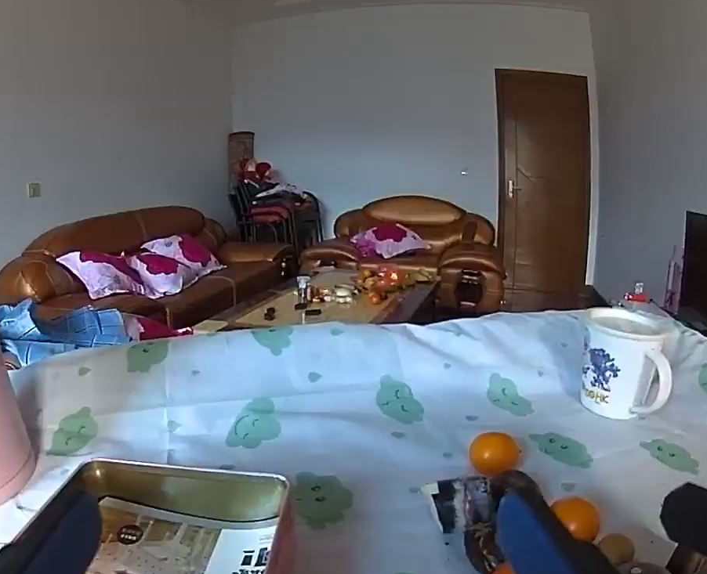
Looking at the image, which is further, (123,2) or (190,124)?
(190,124)

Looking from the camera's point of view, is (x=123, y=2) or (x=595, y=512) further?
(x=123, y=2)

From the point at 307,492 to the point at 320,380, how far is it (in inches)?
6.12

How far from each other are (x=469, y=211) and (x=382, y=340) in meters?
3.99

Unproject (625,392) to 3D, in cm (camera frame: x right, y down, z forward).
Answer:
(28.1, 9.6, 42.5)

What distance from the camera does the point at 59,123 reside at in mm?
2572

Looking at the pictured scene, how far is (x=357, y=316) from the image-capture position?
1.88 m

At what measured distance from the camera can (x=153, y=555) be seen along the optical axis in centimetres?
24.6

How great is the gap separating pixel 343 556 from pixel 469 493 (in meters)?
0.09

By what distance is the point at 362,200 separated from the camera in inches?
176.79

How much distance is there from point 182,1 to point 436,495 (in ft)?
15.03

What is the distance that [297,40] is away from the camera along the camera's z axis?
14.263 feet

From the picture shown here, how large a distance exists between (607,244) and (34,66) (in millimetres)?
4488

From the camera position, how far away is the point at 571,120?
393.5 centimetres

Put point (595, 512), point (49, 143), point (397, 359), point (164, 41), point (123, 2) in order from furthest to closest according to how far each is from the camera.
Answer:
point (164, 41) → point (123, 2) → point (49, 143) → point (397, 359) → point (595, 512)

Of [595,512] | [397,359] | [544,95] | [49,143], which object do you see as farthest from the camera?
[544,95]

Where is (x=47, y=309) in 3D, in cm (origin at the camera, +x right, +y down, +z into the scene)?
(-141.3, 6.6, 190.4)

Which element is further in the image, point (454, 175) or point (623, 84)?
point (454, 175)

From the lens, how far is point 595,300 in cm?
392.6

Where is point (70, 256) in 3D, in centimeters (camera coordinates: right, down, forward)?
(-152.1, -21.0, 227.9)

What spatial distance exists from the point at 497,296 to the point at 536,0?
2.84 metres

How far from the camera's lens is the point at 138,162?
3.33 m

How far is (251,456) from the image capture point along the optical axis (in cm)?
37.5
